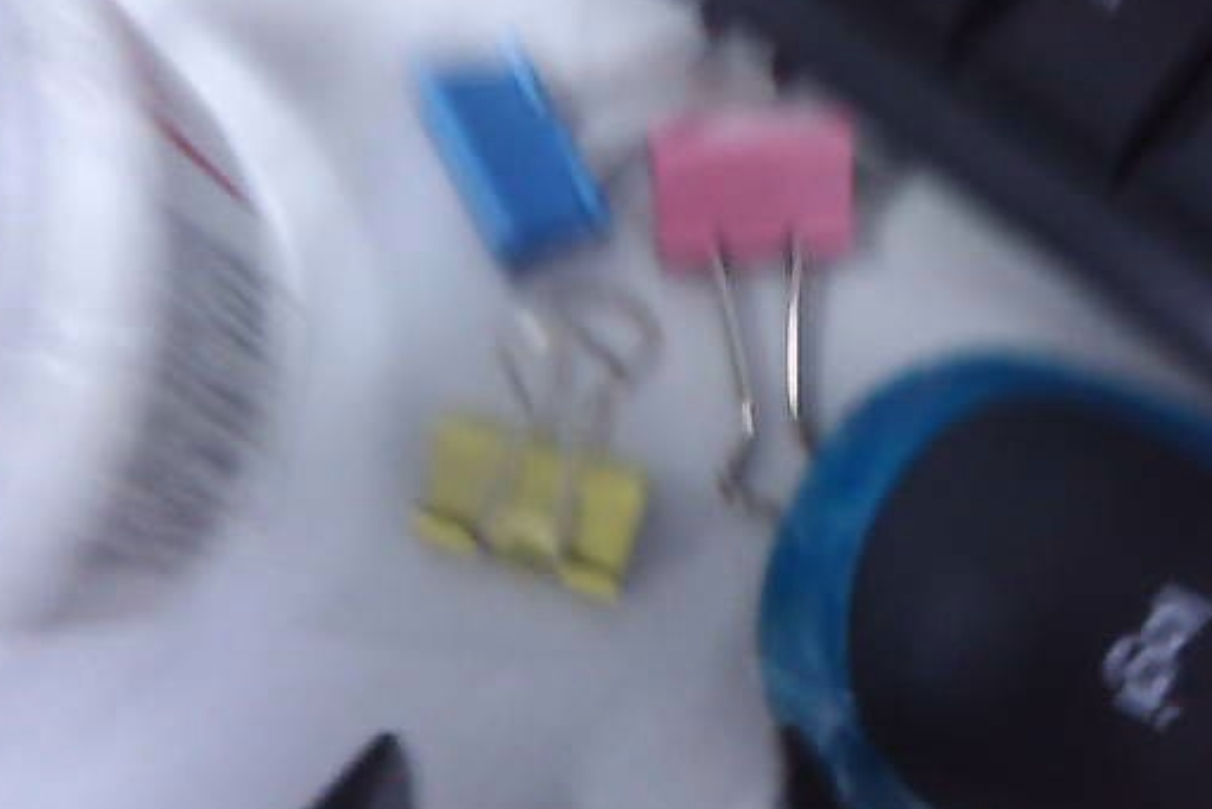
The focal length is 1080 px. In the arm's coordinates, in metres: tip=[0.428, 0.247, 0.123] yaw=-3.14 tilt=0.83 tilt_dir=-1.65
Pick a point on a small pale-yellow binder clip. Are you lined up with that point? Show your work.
Small pale-yellow binder clip: pixel (537, 497)
Going straight down, the gripper lands at: (601, 711)
Error right in the image ≈ -0.009 m
Error up in the image ≈ 0.024 m
Image right, in the arm's axes = (cos(yaw), sin(yaw)) = (cos(-3.14), sin(-3.14)) = (-1.000, -0.002)
Image up, in the arm's axes = (-sin(yaw), cos(yaw)) = (0.002, -1.000)
Move = error right · image right + error up · image up = -0.009 · (-1.000, -0.002) + 0.024 · (0.002, -1.000) = (0.009, -0.024) m
Goal = tip + move = (0.428, 0.247) + (0.009, -0.024) = (0.437, 0.223) m
Distance to move = √(0.009² + (-0.024)²) = 0.026 m
Lined up (within 0.02 m)? 0.026 ≥ 0.02, so no
